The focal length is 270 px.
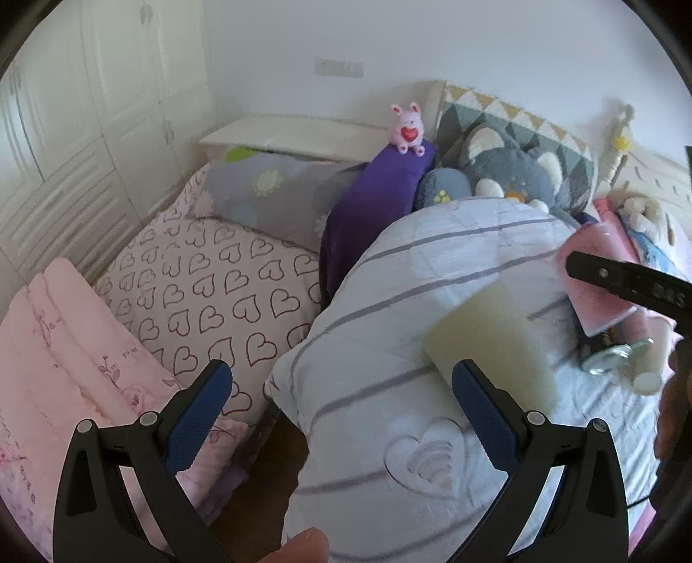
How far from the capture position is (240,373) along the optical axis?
23.88 inches

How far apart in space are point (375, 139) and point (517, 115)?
2.042 ft

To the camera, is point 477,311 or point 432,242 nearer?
point 477,311

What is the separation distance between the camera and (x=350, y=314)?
231mm

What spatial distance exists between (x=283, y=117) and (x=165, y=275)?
1040 millimetres

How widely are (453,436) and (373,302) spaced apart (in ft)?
0.435

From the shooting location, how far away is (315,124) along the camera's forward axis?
3.785 feet

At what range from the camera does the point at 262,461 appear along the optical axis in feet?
2.198

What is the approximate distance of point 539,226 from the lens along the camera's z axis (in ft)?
1.048

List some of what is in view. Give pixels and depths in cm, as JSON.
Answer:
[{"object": "pale yellow-green cup", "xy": [488, 342], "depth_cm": 14.2}]

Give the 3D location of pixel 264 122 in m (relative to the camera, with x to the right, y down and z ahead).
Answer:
(-0.410, -0.875, 1.205)

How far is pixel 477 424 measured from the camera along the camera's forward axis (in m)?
0.082

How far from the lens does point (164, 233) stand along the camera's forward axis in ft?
3.012

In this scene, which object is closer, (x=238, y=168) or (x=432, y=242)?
(x=432, y=242)

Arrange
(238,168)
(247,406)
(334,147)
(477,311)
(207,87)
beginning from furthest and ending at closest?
(207,87), (334,147), (238,168), (247,406), (477,311)

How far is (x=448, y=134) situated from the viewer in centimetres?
79.3

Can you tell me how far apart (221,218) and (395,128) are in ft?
2.351

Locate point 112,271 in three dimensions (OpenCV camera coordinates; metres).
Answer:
(-0.949, -0.057, 0.805)
